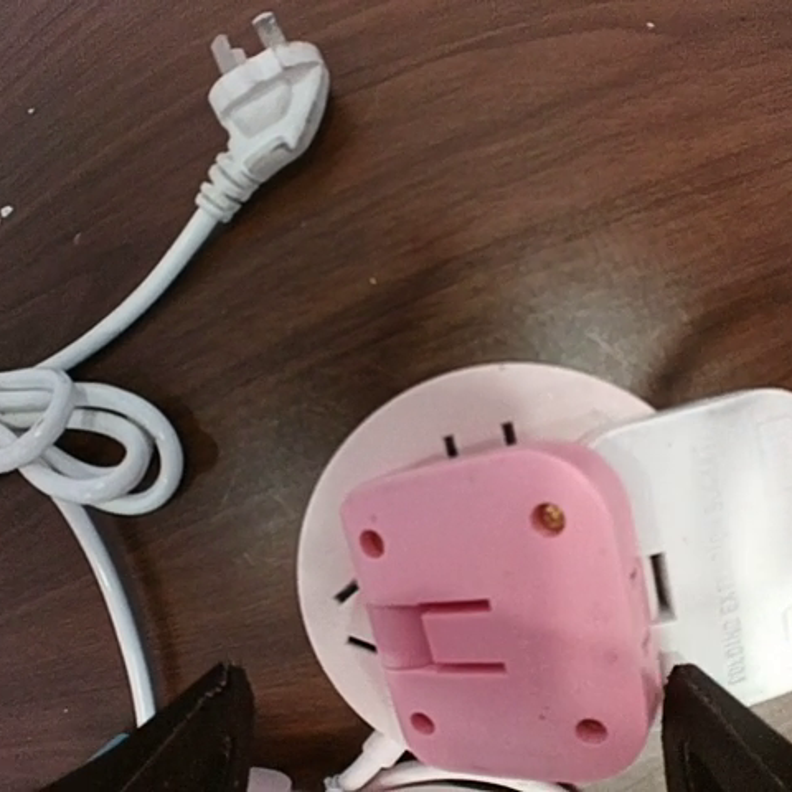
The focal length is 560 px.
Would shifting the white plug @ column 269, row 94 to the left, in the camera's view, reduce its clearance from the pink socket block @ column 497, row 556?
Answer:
no
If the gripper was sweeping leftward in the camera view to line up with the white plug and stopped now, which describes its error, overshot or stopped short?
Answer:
stopped short
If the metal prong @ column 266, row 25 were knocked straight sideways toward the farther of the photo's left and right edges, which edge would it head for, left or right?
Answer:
right
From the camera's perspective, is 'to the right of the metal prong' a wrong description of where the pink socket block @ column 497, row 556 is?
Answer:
no
